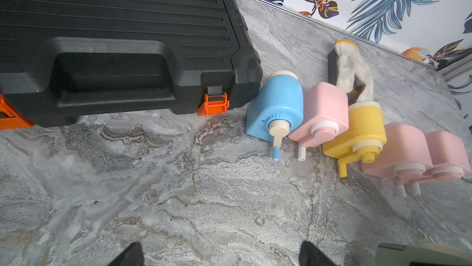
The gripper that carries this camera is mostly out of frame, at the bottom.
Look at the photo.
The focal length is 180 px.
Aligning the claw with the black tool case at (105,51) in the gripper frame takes 12cm left and 9cm up.
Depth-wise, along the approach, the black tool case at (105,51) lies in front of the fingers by 16cm.
